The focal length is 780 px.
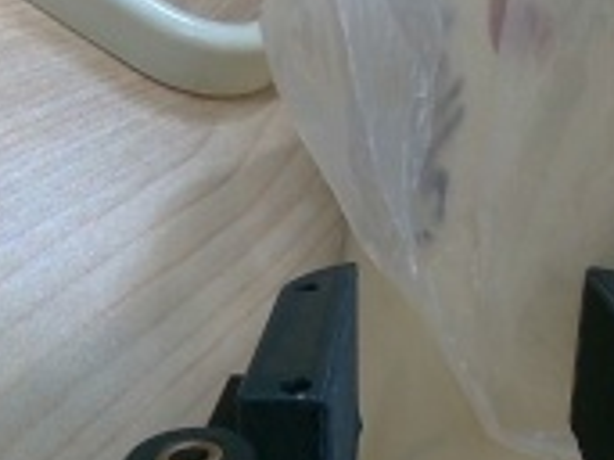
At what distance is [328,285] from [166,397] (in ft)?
0.223

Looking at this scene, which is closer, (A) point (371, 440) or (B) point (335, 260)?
(A) point (371, 440)

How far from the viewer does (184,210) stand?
0.186 meters

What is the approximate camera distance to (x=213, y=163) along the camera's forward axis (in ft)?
0.648

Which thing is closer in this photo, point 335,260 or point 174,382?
point 174,382

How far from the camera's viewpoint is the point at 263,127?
0.690 feet

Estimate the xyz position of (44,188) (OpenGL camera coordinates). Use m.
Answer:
(-0.055, 0.008, -0.176)

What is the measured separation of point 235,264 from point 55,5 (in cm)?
7.6

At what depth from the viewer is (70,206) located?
0.175 m

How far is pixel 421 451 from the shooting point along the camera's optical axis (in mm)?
166

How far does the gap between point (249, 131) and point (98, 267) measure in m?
0.058

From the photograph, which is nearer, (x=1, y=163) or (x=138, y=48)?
(x=1, y=163)

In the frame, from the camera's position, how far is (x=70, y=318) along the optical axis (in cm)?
16.2

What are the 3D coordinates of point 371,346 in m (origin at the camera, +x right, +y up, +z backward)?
(0.015, -0.027, -0.176)

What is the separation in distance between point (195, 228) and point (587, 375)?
0.348ft

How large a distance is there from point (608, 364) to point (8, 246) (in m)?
0.122

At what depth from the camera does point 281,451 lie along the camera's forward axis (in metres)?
0.077

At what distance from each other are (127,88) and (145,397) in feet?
0.261

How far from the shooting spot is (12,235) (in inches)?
6.56

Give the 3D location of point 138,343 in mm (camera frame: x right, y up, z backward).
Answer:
(-34, -24, -164)

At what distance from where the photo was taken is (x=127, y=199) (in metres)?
0.182
